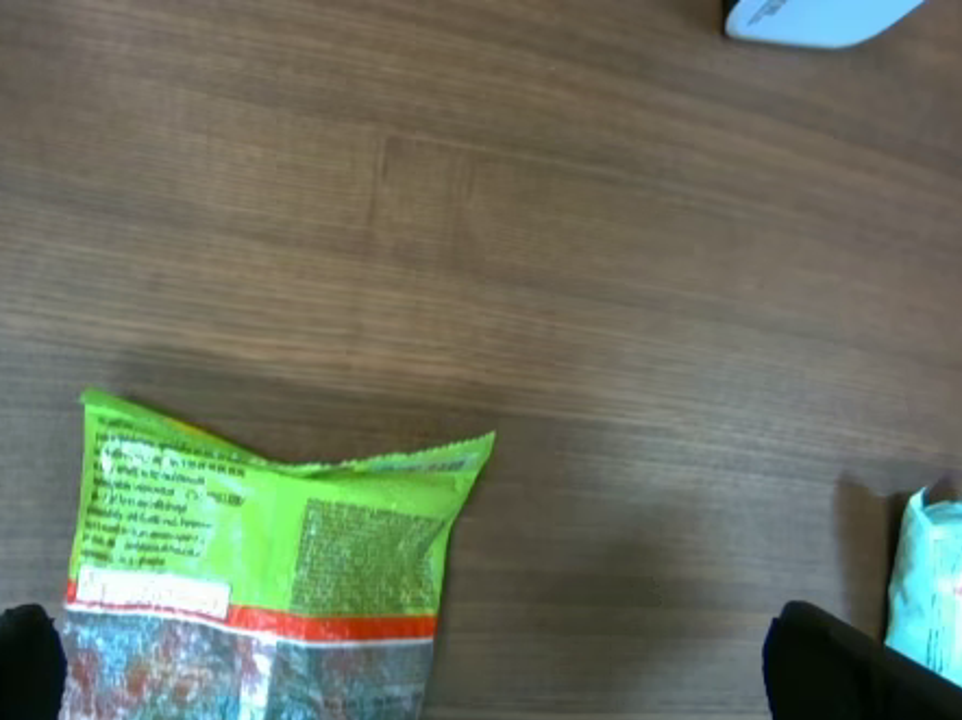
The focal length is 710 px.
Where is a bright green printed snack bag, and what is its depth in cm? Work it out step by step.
Pixel: (257, 566)
Edges: (68, 585), (434, 624)
Apparent size = √((434 − 68)² + (624 − 585)²) = 368 px
Real size ≈ 12.7 cm
Depth = focal length × real size / apparent size = 710 × 12.7 / 368 = 24.5 cm
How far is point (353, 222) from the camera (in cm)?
27.5
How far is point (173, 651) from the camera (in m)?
0.23
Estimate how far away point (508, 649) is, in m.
0.29
